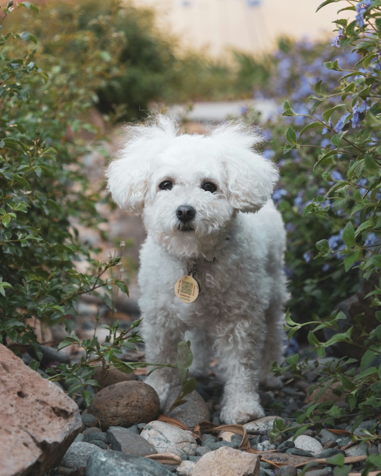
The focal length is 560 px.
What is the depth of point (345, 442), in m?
2.34
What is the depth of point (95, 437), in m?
2.36
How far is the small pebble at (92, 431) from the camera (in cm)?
243.8
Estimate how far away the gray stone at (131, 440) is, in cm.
229.5
